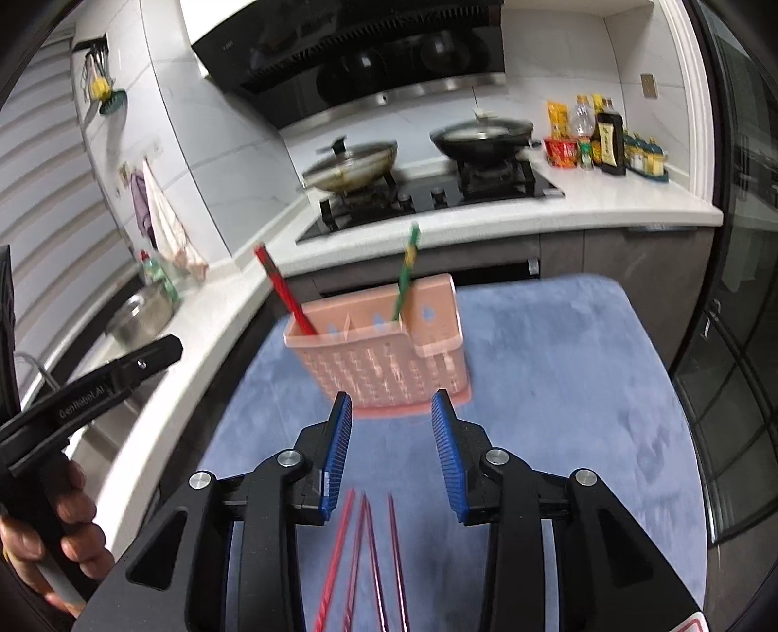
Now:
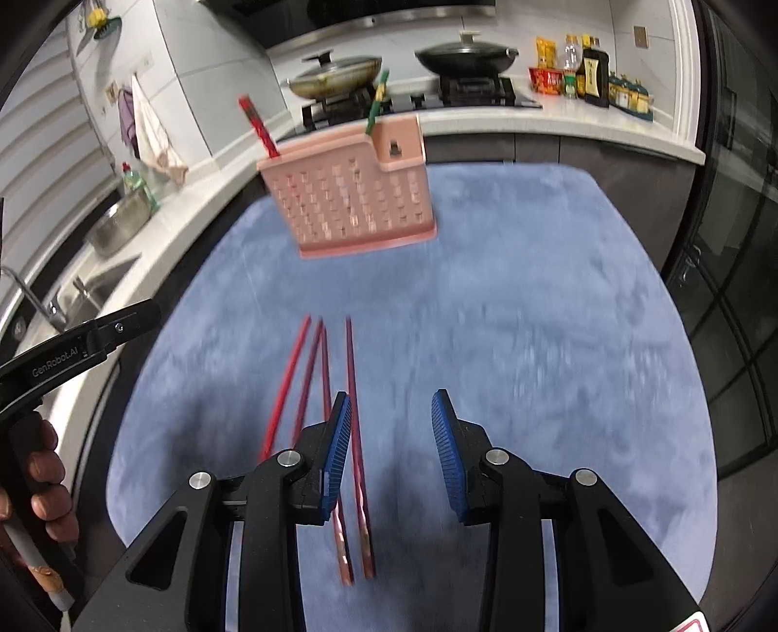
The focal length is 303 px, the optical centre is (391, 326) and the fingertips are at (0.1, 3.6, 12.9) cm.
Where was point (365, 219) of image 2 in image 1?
[400, 389]
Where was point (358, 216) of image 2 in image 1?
[393, 388]
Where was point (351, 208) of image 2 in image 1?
[386, 382]
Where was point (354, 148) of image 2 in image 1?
[388, 337]
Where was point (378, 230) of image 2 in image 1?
[412, 397]
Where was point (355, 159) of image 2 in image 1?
[389, 344]
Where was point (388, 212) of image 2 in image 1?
[423, 382]
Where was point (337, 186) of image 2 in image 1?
[371, 366]
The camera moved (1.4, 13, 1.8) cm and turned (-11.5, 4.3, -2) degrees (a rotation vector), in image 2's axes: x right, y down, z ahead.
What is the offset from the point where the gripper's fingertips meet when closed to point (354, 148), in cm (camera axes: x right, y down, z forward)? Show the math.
Same point in image 1: (388, 337)
Lens distortion: too large to triangulate
Depth ≈ 26.4 cm
Right of the camera ≈ -3.7 cm
Down from the camera ≈ -17.9 cm
From the fingertips = (right, down, depth) - fingertips = (-3.7, -17.9, 26.4) - (0.1, 3.6, 12.9) = (-3.8, -21.5, 13.5) cm
Between the fingers? no
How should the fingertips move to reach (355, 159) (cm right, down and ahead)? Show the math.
Same point in image 1: (389, 344)
Lens distortion: too large to triangulate
Depth ≈ 27.5 cm
Right of the camera ≈ -3.6 cm
Down from the camera ≈ -17.2 cm
From the fingertips = (right, down, depth) - fingertips = (-3.6, -17.2, 27.5) - (0.1, 3.6, 12.9) = (-3.7, -20.8, 14.6) cm
Between the fingers? no
